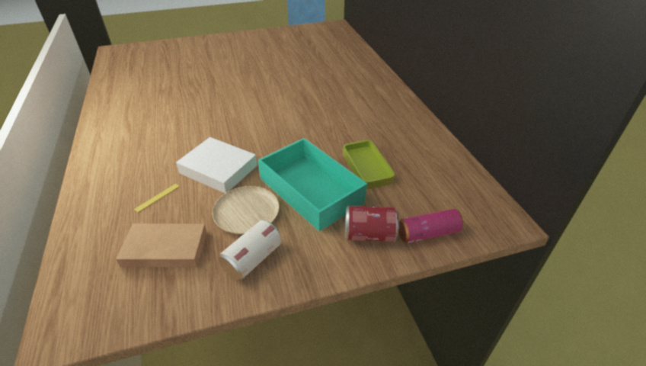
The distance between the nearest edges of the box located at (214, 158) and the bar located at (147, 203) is 1.5 inches.
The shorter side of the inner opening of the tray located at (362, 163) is 3.1 inches.
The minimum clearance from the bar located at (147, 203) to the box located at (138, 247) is 2.5 inches.
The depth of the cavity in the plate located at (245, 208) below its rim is 0.4 inches.
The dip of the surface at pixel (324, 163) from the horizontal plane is 90 deg.
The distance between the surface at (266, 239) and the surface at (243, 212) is 6.2 inches.
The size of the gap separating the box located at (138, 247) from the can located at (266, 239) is 2.1 inches.
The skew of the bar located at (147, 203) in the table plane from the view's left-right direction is 51 deg.
